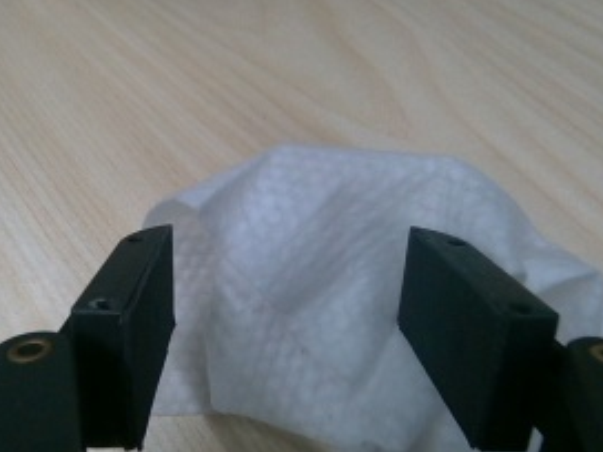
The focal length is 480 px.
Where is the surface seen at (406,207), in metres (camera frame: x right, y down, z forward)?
(0.021, -0.004, 0.103)

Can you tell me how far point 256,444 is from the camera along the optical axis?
10.2 cm

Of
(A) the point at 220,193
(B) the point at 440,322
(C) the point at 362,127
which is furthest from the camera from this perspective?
(C) the point at 362,127

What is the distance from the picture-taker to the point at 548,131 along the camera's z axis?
13.5 cm

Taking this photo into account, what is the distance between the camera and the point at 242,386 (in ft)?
0.299

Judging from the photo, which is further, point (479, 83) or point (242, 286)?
point (479, 83)

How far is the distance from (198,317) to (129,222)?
0.134 feet

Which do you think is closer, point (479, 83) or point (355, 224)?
point (355, 224)

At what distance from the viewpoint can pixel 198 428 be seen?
103 millimetres

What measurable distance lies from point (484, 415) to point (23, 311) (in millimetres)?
104

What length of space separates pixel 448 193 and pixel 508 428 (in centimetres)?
4.7

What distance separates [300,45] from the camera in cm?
14.6

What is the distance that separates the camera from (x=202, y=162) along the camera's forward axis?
12.9 centimetres

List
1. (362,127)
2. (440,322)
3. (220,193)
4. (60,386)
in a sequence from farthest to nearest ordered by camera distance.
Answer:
(362,127), (220,193), (440,322), (60,386)

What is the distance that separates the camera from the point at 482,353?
0.072 meters

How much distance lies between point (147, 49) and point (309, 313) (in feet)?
0.330

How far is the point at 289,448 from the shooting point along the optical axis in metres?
0.095

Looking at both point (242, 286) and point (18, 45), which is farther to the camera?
point (18, 45)

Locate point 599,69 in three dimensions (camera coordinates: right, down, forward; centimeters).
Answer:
(8.1, -4.3, 14.3)

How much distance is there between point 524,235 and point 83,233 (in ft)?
0.341

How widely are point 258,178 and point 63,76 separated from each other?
3.29 inches

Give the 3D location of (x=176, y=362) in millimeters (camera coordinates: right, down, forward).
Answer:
(-25, 27, 93)

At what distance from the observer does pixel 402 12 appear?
152 millimetres
